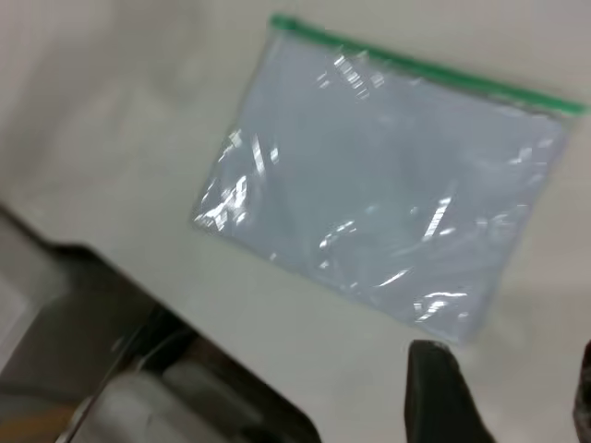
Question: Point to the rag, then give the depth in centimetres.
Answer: This photo doesn't show any rag.

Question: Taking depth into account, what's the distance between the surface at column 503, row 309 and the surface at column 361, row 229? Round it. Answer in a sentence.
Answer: I get 15 centimetres.

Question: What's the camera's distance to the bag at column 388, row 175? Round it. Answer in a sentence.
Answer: It's 55 centimetres away.

